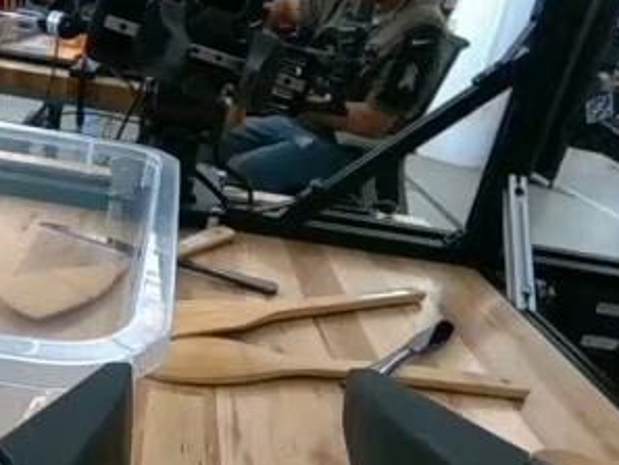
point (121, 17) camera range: 54.1 centimeters
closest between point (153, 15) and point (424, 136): point (153, 15)
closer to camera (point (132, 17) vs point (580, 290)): point (132, 17)
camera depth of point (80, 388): 8.9 centimeters
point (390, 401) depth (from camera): 9.2 centimeters
